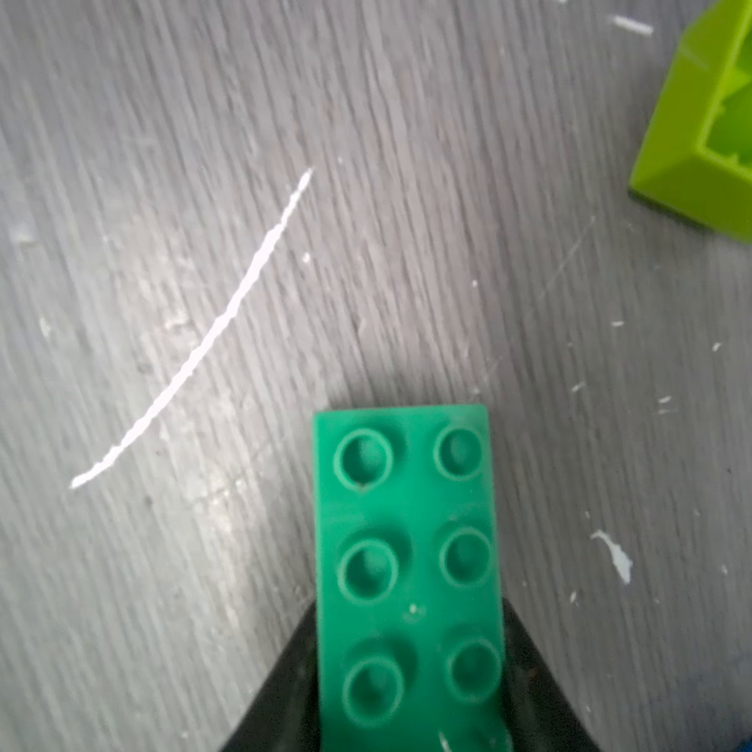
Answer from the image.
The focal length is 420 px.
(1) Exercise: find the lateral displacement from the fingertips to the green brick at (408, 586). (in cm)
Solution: 0.2cm left.
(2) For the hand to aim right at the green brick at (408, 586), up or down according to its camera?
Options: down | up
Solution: up
